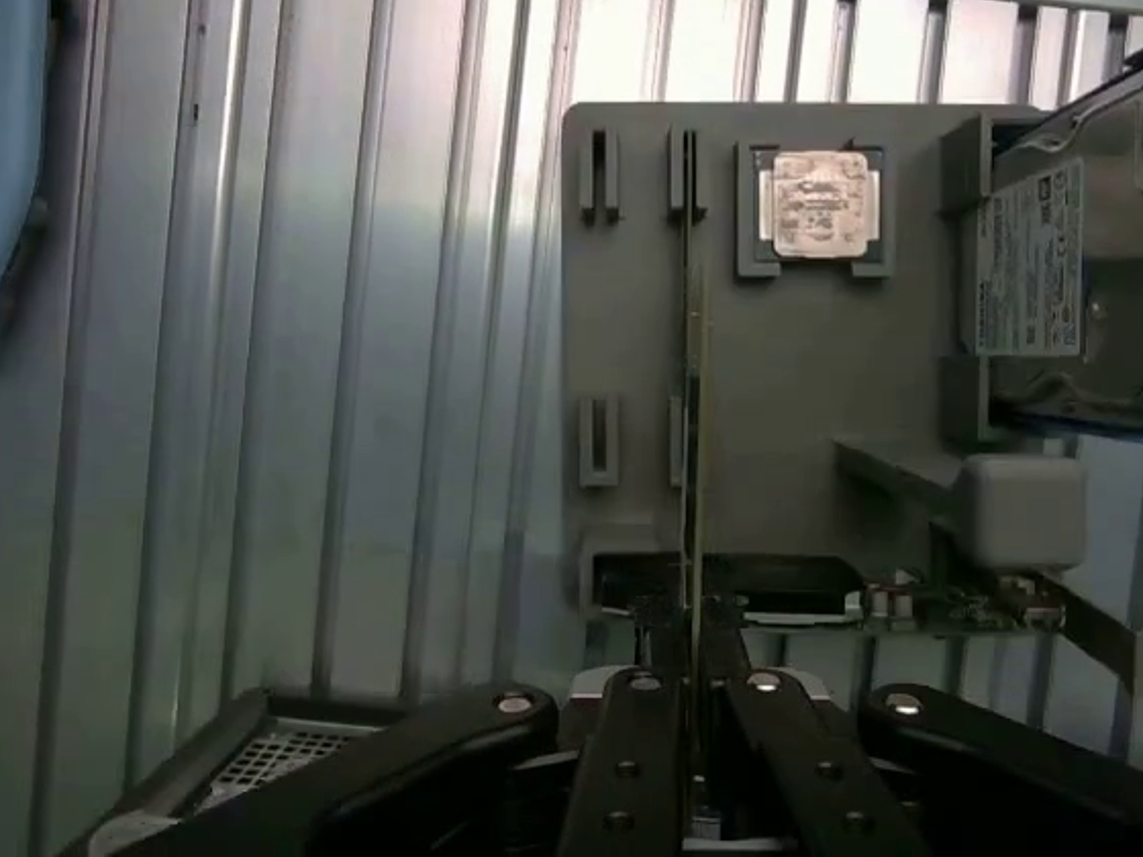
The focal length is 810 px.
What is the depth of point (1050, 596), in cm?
27.8
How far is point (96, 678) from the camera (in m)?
0.34
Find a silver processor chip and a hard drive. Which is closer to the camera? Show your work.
Silver processor chip: pixel (819, 194), depth ≈ 32.7 cm
Hard drive: pixel (1121, 254), depth ≈ 22.7 cm
Comparison: 22.7 < 32.7
Answer: hard drive
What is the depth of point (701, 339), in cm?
33.8
